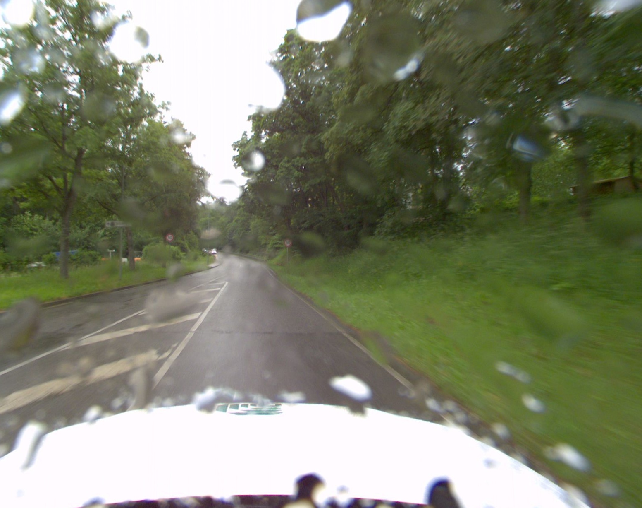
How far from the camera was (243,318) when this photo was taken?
946 centimetres

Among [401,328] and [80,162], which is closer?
[401,328]

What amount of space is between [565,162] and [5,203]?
60913 millimetres

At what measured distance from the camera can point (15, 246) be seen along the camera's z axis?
43190mm

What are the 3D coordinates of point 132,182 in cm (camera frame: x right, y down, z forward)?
(-1467, -551, 2892)

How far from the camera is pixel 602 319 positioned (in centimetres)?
631

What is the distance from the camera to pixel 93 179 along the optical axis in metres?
19.2

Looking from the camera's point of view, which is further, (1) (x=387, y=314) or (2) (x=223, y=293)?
(2) (x=223, y=293)

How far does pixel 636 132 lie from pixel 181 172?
2610cm

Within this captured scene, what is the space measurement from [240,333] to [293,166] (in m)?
23.5

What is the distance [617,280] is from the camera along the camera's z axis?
739 centimetres

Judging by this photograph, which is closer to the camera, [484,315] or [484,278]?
[484,315]

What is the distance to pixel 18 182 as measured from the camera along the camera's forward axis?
13508 millimetres

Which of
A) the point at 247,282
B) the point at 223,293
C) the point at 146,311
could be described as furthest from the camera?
the point at 247,282

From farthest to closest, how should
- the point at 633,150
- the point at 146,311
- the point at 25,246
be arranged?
the point at 25,246
the point at 633,150
the point at 146,311

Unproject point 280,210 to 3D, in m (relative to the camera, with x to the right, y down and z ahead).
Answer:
(-5.58, -5.56, 52.17)

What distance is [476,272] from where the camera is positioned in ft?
34.4

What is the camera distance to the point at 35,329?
7300 mm

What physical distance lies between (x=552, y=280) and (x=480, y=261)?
250 cm

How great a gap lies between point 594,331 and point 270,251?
66.2 meters

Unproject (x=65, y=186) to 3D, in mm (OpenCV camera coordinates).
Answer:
(-11624, -3024, 16360)

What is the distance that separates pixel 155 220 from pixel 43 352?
31.8 metres

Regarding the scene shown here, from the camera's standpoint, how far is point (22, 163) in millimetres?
13697
